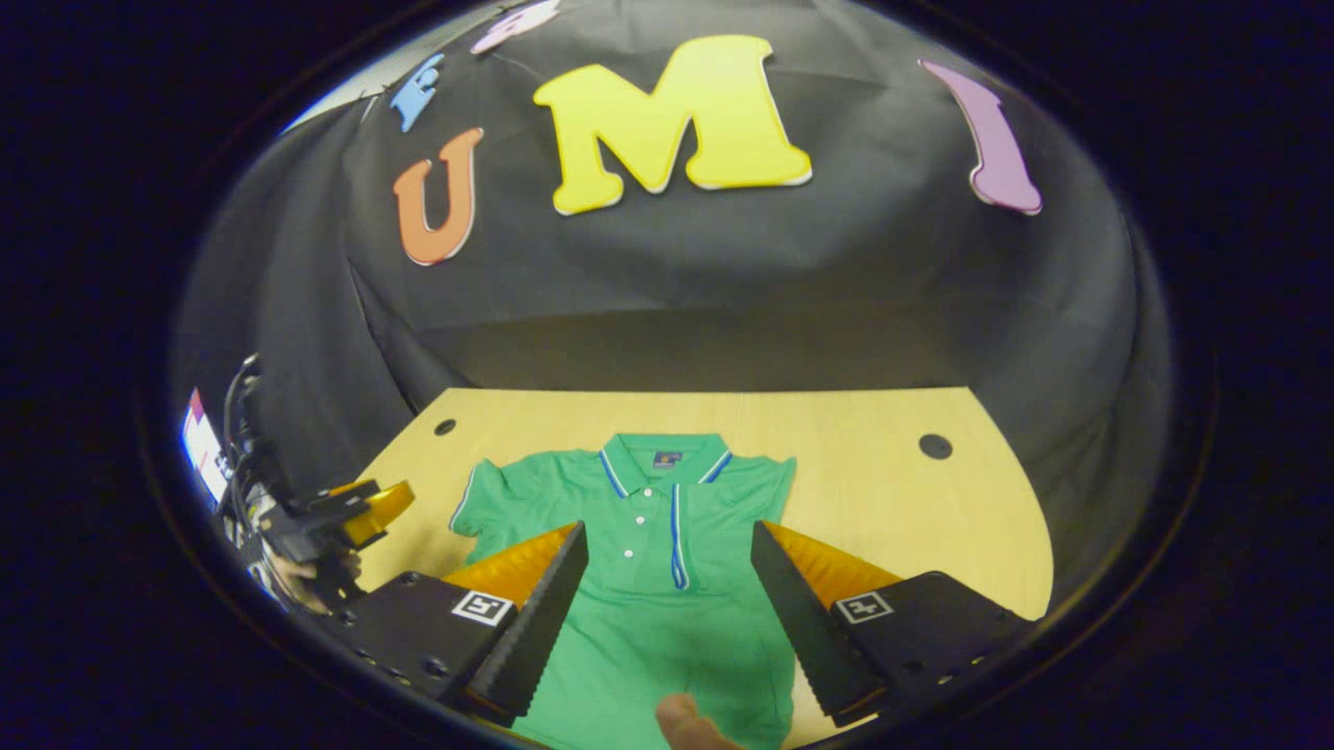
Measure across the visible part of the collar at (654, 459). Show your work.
Real size: about 16.0 cm
Edge pixels: (605, 468), (727, 447)
Apparent size = sqrt((727 - 605)^2 + (468 - 447)^2) = 124 px
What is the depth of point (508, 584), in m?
0.08
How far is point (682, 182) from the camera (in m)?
0.34
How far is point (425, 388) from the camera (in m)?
0.73
